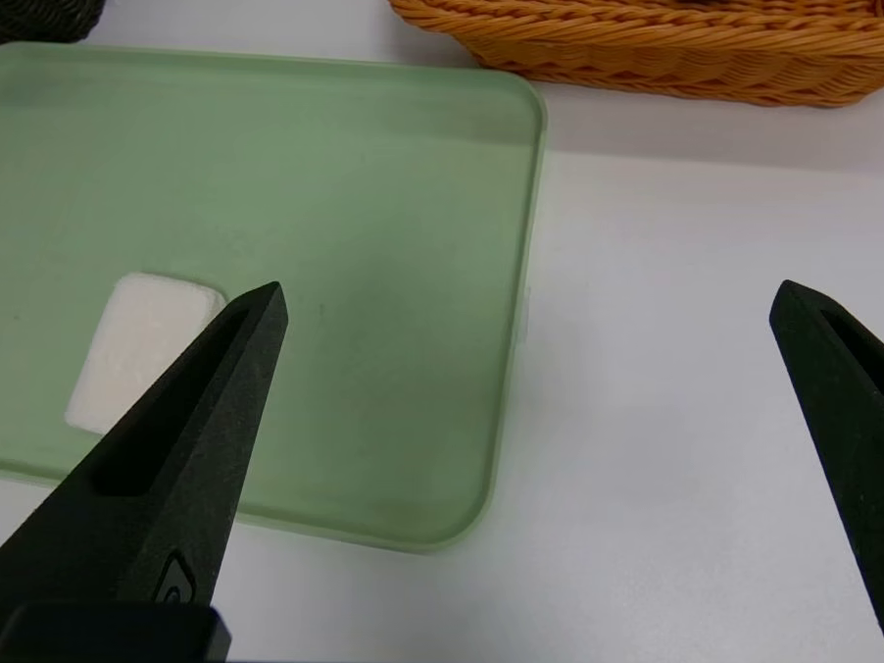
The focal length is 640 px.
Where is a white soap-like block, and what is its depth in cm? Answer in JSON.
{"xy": [159, 309], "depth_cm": 32.9}
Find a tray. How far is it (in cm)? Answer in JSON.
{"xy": [228, 172], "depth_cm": 38.4}
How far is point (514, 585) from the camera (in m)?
0.301
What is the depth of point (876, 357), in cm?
9.4
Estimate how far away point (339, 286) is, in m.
0.354
